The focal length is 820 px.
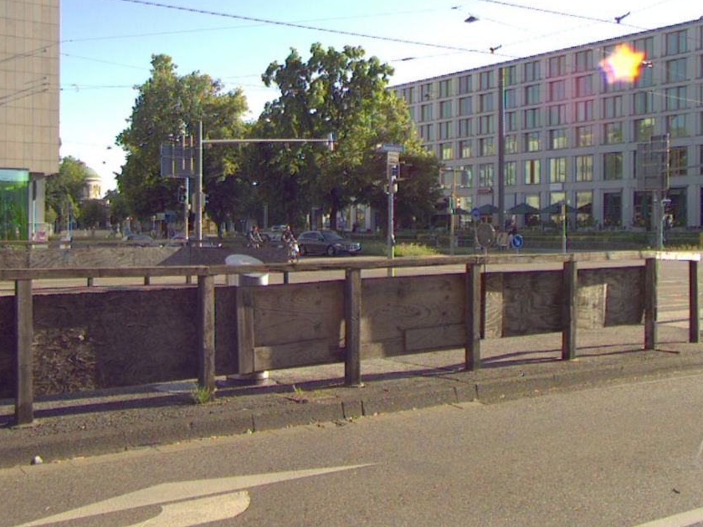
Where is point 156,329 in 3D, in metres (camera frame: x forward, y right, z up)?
(6.10, -1.47, -0.48)

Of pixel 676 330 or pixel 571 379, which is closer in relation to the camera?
pixel 571 379

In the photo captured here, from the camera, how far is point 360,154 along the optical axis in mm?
60835

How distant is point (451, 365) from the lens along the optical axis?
804cm

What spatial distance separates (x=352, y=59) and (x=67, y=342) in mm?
67005

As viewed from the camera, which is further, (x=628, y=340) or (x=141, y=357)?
(x=628, y=340)

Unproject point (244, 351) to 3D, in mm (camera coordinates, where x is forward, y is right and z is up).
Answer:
(6575, -865, -678)

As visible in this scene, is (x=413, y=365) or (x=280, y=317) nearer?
(x=280, y=317)

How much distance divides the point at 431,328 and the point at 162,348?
8.90 ft

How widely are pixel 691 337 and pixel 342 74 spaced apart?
59529mm

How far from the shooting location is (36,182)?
38994 mm

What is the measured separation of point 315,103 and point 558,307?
60.6m

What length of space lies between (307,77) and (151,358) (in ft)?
212

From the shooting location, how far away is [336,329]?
23.5ft

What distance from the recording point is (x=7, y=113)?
123 feet

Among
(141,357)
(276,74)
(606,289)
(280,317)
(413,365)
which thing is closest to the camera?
(141,357)

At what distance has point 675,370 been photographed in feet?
29.5

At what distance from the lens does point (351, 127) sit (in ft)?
204

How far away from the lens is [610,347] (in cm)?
965

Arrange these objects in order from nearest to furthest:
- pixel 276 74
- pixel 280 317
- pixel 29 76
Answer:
pixel 280 317, pixel 29 76, pixel 276 74

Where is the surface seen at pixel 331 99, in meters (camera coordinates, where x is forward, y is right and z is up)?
(69.44, -1.76, 13.36)

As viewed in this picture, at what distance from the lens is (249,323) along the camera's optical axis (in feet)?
21.8

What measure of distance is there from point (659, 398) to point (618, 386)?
0.46 meters
